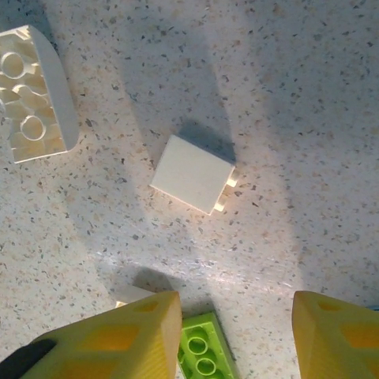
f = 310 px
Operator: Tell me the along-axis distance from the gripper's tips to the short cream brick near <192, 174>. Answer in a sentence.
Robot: Only counting the approach direction, the short cream brick near <192, 174> is forward of the fingertip plane by 8.6 cm.
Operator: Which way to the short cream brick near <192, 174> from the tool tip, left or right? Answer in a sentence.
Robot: To reach the short cream brick near <192, 174>, the hand has to go left.
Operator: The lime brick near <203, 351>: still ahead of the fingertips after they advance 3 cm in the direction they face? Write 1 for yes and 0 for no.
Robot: 1
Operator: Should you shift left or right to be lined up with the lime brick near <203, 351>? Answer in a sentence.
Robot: To reach the lime brick near <203, 351>, the hand has to go left.
